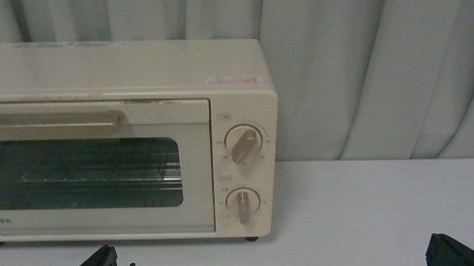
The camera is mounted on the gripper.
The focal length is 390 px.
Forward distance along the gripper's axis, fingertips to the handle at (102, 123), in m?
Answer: 0.223 m.
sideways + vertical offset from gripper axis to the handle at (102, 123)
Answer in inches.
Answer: 4.5 in to the left, 2.6 in down.
